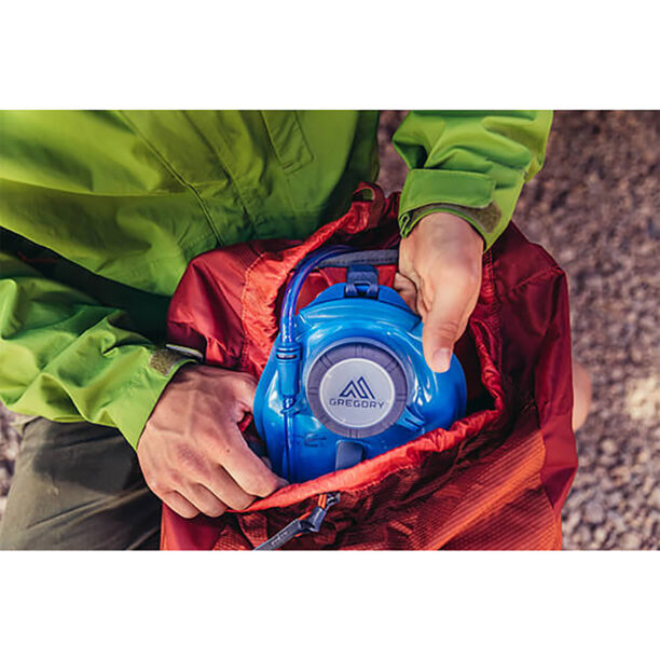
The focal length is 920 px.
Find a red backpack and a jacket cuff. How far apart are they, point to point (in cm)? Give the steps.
Red backpack: pixel (429, 469), depth ≈ 96.6 cm
Jacket cuff: pixel (451, 201), depth ≈ 89.9 cm
Difference in the image plane ≈ 27.2 cm
Depth difference = 96.6 − 89.9 = 6.7 cm
Straight-line distance = √(difference in the image plane² + depth difference²) = √(27.2² + 6.7²) = 28.0 cm
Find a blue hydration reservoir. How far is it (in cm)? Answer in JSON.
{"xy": [348, 373], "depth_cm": 90.2}
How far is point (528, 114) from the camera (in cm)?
92.2
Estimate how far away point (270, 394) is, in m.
0.940
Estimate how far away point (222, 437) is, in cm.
95.1
